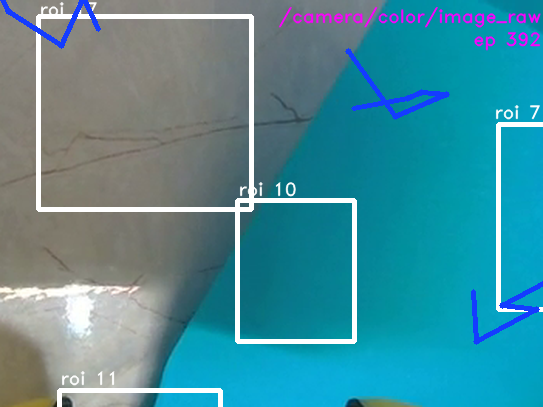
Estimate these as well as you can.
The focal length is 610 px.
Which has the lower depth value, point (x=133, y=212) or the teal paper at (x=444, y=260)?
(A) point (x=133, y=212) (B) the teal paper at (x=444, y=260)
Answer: A
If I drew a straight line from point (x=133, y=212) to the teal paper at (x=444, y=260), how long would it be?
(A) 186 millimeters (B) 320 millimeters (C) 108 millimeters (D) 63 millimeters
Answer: D
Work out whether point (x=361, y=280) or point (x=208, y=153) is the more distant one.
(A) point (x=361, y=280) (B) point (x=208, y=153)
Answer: A
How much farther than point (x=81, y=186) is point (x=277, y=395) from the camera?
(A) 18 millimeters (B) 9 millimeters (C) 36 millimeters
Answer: C
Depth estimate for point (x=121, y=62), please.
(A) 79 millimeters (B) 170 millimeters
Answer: A
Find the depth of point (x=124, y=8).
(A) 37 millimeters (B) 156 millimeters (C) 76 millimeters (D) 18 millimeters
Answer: C
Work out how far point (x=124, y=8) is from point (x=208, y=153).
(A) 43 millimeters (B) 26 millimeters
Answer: B
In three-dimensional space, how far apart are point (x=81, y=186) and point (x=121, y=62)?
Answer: 18 millimeters
